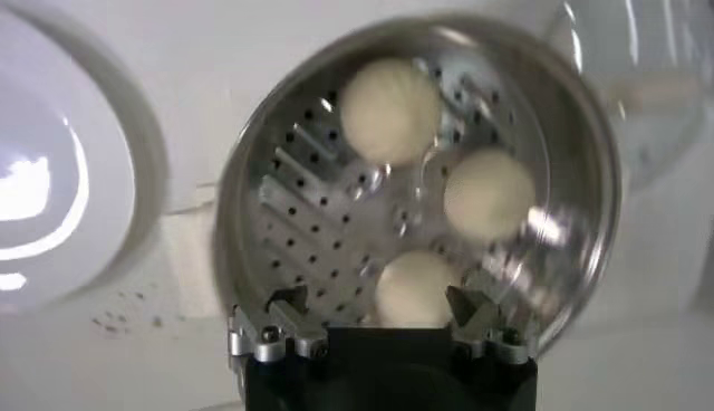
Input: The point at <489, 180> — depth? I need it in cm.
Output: The point at <489, 180> sits about 30.9 centimetres away.
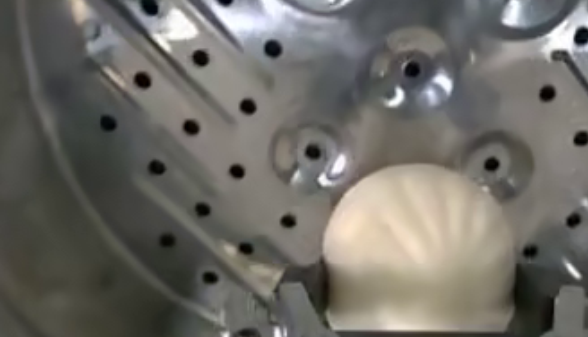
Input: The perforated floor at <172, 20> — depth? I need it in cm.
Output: The perforated floor at <172, 20> sits about 22.8 centimetres away.
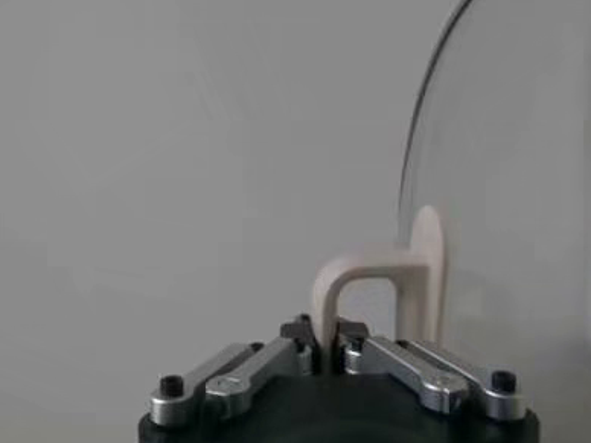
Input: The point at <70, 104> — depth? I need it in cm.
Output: The point at <70, 104> sits about 61.0 centimetres away.
